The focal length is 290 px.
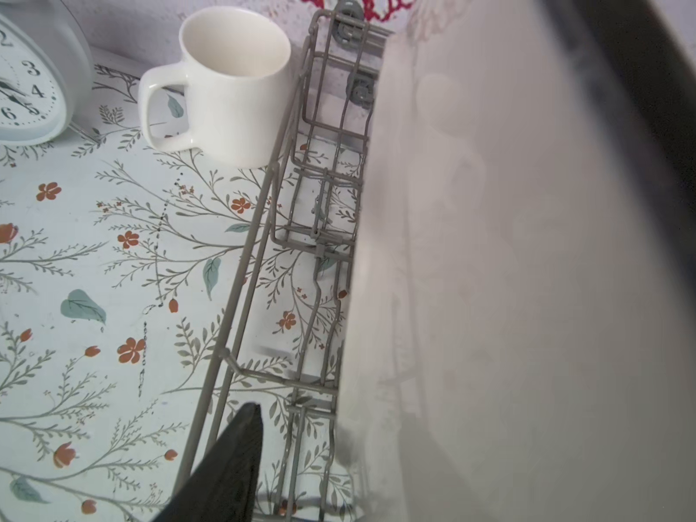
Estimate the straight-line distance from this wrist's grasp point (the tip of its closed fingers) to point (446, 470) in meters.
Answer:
0.046

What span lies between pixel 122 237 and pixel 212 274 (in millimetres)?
75

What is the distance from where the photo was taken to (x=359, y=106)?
1.058 feet

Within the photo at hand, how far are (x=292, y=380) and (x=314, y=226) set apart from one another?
119mm

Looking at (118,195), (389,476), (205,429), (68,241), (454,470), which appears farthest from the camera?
(118,195)

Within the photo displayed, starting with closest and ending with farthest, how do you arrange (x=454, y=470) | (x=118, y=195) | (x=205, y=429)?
1. (x=454, y=470)
2. (x=205, y=429)
3. (x=118, y=195)

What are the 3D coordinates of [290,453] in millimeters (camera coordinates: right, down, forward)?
(-40, 121, 197)

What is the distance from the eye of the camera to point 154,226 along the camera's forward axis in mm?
230

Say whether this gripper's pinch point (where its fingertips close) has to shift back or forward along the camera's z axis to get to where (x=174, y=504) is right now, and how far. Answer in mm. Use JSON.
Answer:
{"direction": "back", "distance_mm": 41}

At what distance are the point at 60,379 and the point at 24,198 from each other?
13.9 cm

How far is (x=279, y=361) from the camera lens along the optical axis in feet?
0.714

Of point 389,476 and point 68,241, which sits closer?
point 389,476

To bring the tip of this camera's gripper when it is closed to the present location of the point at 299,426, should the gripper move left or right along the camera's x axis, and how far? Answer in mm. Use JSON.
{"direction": "left", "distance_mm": 29}

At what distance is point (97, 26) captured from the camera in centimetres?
29.4

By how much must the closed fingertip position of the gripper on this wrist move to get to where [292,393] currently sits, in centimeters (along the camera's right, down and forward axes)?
(-3.5, 4.0, 11.5)

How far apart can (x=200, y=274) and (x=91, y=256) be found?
0.261 feet

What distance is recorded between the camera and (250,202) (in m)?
0.263

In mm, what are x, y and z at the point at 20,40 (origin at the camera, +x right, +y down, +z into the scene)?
(-201, -126, 163)

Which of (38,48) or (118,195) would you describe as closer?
(38,48)

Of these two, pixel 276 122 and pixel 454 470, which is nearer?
pixel 454 470

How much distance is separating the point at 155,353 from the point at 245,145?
169 millimetres

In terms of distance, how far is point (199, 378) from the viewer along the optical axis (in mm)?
199

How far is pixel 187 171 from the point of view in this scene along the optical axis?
0.257 metres

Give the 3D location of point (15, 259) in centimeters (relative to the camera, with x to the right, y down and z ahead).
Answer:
(-23.9, -0.1, 19.3)

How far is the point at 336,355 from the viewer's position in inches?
9.07

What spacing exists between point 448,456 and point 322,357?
13.0cm

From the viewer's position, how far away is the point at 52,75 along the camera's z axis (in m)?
0.184
